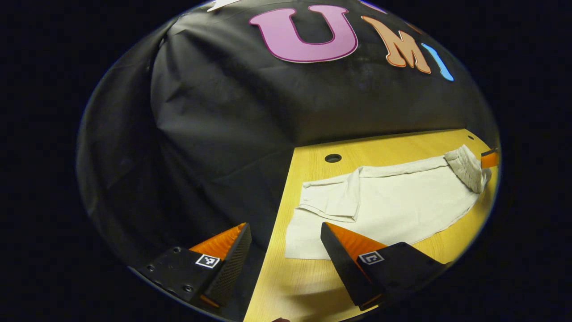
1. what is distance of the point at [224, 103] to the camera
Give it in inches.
Roughly 14.9 in.
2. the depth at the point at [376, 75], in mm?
Roughly 301 mm.
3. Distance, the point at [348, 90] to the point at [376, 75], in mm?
Roughly 124 mm.
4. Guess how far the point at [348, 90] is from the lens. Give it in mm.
Roughly 358 mm.
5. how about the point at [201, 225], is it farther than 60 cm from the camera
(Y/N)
N.
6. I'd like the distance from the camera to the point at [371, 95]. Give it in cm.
Roughly 35.4 cm.
